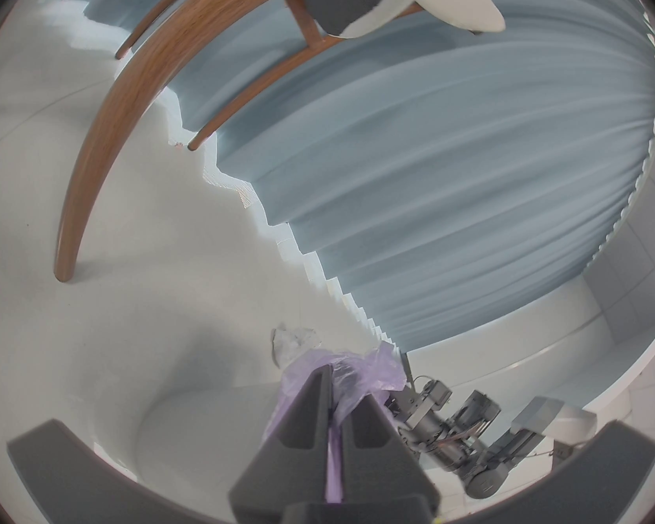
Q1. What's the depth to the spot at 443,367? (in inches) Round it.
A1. 82in.

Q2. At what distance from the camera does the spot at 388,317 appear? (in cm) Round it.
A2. 144cm.

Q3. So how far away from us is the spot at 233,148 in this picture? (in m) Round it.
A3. 0.44m.

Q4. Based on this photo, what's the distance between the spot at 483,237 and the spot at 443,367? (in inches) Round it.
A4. 79in.

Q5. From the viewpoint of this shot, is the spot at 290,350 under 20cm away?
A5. Nope.

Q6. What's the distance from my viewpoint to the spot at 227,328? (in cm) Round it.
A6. 37cm.

